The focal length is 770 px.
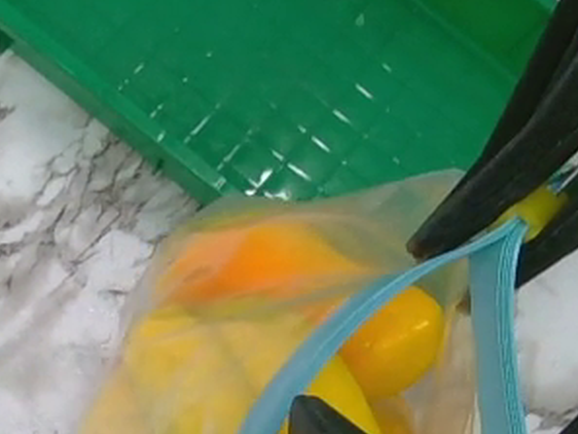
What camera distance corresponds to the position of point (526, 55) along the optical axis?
555mm

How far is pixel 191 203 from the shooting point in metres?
0.481

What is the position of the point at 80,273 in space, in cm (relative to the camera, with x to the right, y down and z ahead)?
(-12.5, 3.3, 44.9)

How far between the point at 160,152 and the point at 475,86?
0.241 m

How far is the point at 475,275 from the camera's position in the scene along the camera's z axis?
176mm

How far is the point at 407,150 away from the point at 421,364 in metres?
0.333

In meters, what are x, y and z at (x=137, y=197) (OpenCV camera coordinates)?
(-0.095, -0.012, 0.474)

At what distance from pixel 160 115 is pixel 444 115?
0.632 feet

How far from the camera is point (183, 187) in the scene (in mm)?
474

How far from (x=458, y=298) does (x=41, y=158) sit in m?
0.342

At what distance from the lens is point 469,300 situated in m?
0.185

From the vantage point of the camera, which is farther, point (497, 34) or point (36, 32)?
point (497, 34)

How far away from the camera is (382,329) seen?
21.2 centimetres

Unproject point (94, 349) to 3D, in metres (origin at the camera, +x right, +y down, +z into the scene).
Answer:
(-0.114, 0.078, 0.435)

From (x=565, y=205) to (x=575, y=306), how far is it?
391 millimetres

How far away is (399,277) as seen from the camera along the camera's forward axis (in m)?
0.172

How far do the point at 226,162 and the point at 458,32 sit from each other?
195 millimetres

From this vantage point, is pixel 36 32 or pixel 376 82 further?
pixel 376 82

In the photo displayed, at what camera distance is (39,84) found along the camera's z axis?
483mm

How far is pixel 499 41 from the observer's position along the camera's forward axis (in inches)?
22.06
